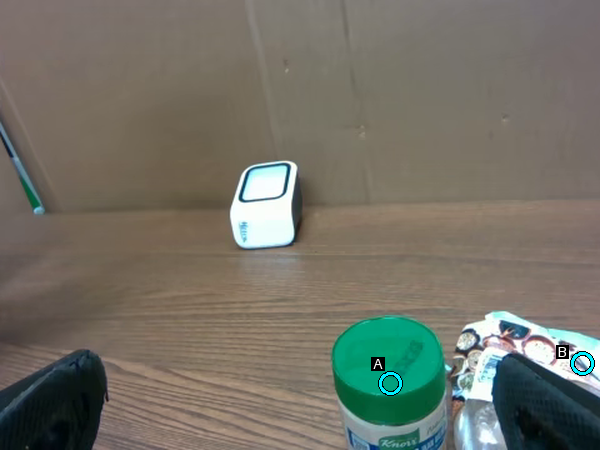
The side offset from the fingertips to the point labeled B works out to 0.17 m to the right.
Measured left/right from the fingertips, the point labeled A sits 0.05 m to the right.
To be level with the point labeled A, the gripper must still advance 0.09 m.
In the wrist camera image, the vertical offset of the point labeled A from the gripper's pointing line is 0.10 m down.
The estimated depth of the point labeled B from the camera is 0.25 m.
